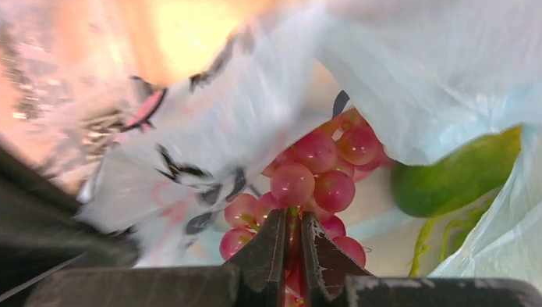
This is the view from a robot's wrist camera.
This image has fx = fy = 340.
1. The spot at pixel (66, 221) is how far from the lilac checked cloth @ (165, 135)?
no lilac checked cloth visible
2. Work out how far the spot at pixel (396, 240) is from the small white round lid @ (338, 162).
small white round lid not found
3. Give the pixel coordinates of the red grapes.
(314, 169)
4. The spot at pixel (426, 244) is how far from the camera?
0.219 m
